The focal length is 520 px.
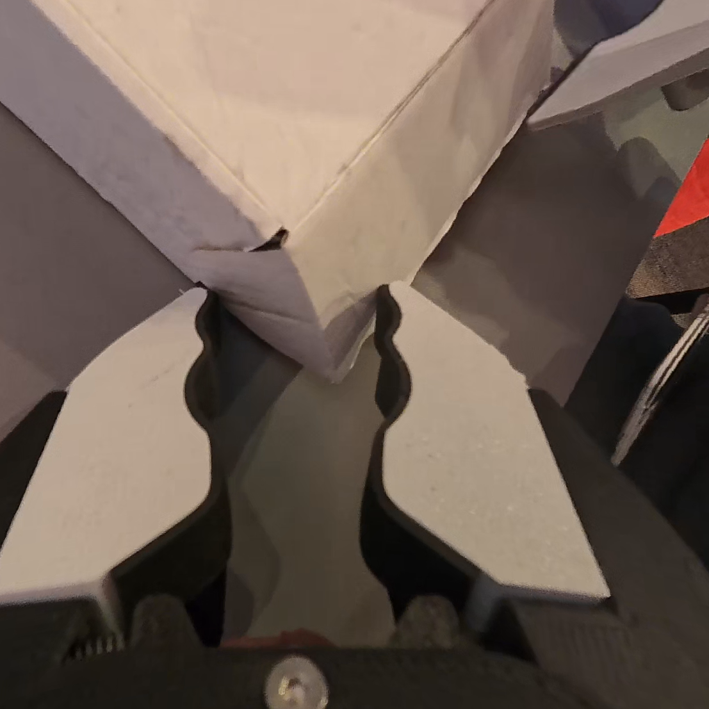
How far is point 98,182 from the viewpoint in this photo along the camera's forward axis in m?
0.12

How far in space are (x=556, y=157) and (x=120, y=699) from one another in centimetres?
25.6

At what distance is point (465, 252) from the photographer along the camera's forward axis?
207mm

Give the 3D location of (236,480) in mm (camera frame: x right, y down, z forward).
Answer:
(-35, 36, 150)

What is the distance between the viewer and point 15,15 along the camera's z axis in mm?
84

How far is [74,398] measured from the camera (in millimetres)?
85

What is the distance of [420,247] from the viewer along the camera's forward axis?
158 mm

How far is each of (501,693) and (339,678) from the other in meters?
0.01

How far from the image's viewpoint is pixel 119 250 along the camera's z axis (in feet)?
0.44

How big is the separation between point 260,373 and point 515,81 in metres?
0.13

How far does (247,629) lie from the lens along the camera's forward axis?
14.9cm

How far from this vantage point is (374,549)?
0.249 ft

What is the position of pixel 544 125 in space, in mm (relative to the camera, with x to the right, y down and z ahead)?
(64, -80, 183)

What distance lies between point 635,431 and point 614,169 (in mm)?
127

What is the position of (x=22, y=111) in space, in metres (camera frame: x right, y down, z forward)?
(-0.081, -0.059, 0.114)

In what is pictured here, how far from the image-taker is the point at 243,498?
15.1 centimetres
